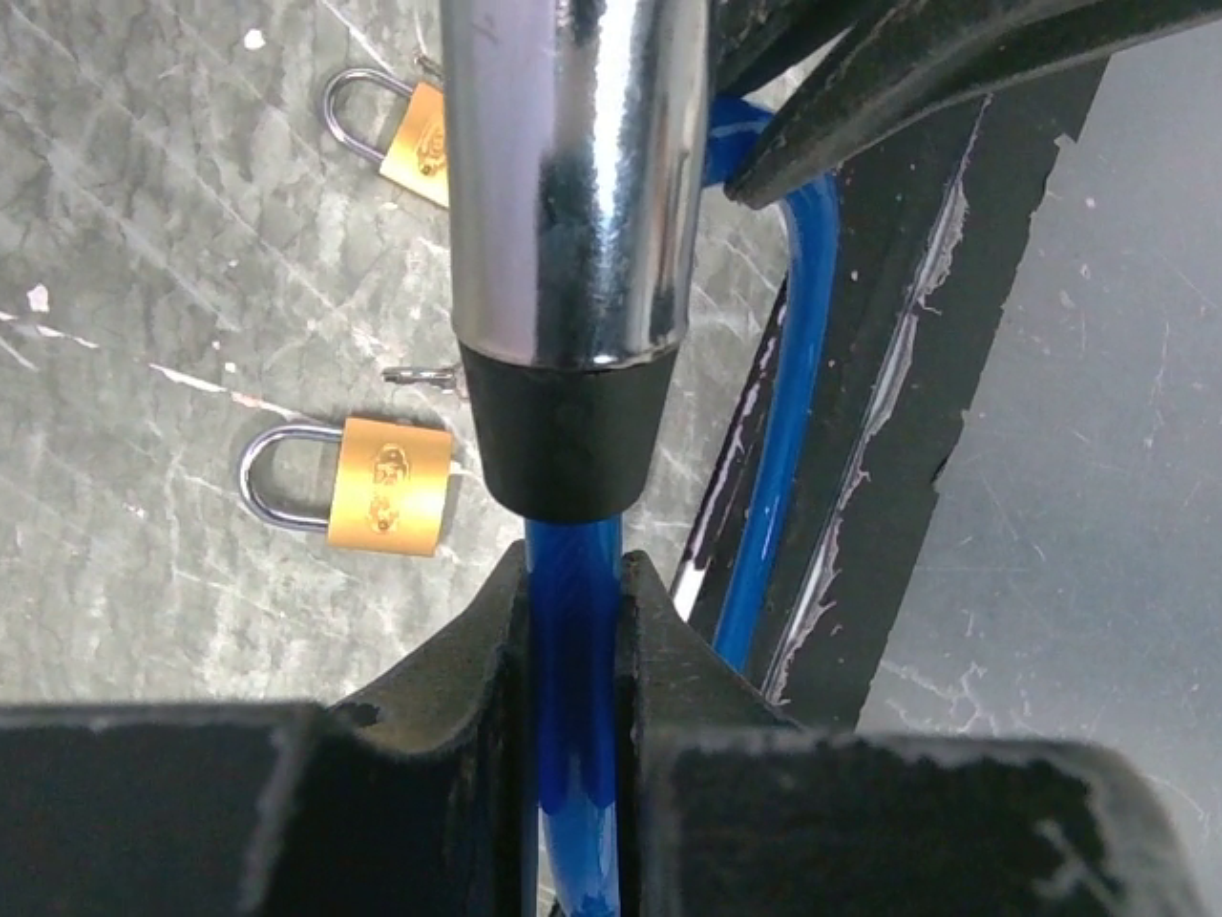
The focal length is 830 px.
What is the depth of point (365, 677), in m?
0.320
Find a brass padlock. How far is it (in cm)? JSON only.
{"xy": [409, 163], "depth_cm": 29.5}
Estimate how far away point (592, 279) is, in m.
0.079
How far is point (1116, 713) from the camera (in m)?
0.473
